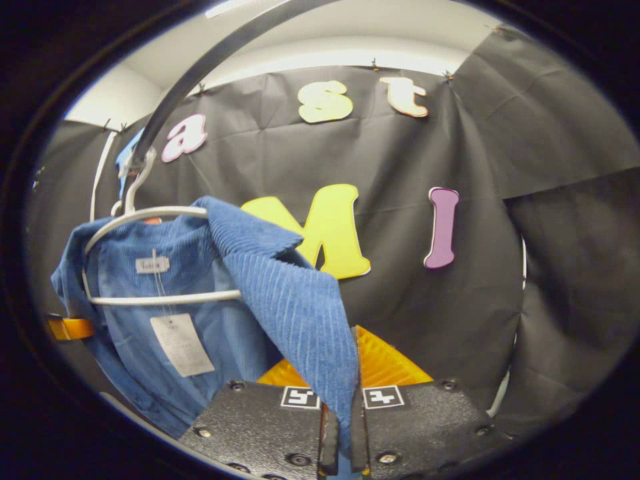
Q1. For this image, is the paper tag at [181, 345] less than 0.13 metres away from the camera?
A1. no

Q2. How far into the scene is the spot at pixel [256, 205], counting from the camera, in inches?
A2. 25.2 inches

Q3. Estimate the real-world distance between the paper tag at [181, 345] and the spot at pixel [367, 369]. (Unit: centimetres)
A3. 21.2 centimetres

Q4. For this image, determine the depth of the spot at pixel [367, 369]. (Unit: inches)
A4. 3.2 inches

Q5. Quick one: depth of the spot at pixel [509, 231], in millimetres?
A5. 563 millimetres

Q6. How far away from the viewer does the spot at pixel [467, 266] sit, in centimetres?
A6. 64.0 centimetres

